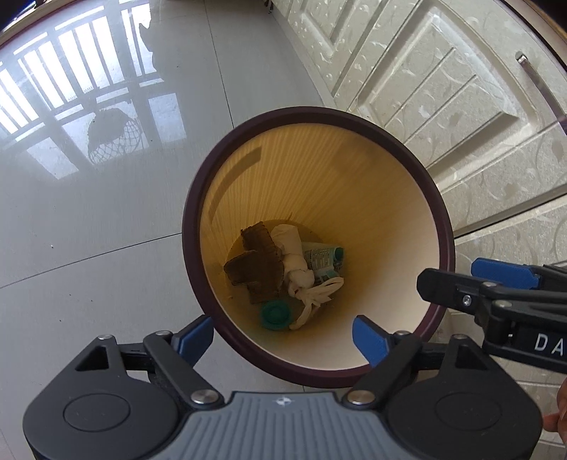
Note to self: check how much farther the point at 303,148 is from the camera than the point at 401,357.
about 195 millimetres
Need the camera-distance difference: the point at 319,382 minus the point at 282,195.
about -200 millimetres
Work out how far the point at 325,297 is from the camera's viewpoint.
about 402 millimetres
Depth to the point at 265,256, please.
about 409 millimetres
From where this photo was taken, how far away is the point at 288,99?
about 545 millimetres
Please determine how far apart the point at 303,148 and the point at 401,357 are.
about 250 millimetres
